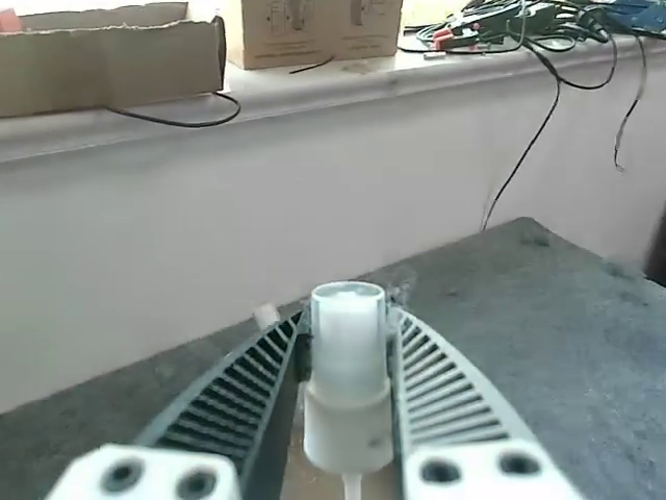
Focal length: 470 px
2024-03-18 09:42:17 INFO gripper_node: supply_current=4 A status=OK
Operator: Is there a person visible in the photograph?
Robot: No, there is not.
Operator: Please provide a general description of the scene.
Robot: A gripper with two ribbed fingers holds a white cylindrical object in front of a dark grey surface. Behind it is a pale wall topped by a ledge, on which cardboard boxes and assorted cables are placed.
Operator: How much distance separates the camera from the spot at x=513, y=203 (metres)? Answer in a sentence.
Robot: The spot at x=513, y=203 sits about 0.739 meters away.
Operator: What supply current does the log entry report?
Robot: The log entry reports a supply current of 4 A.
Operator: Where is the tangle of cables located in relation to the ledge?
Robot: The tangle of cables is resting on the ledge, with some strands hanging down over its edge.
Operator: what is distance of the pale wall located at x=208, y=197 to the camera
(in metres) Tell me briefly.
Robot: Close to 0.466 meters.
